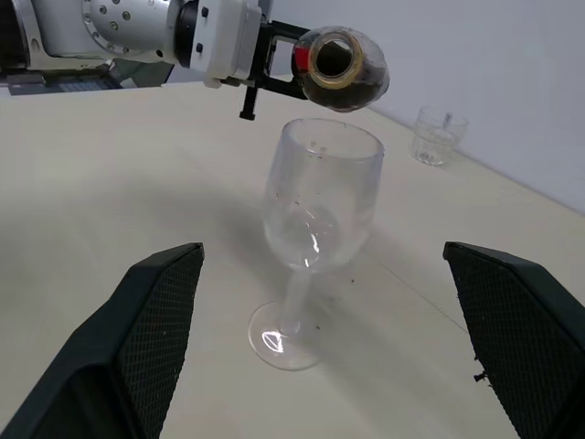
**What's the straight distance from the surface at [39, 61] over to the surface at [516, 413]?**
They're about 32 cm apart.

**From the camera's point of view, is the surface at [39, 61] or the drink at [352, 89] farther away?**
The surface at [39, 61] sits farther back.

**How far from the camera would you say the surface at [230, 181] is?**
Roughly 48 cm.

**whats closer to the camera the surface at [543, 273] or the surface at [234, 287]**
That's the surface at [543, 273].

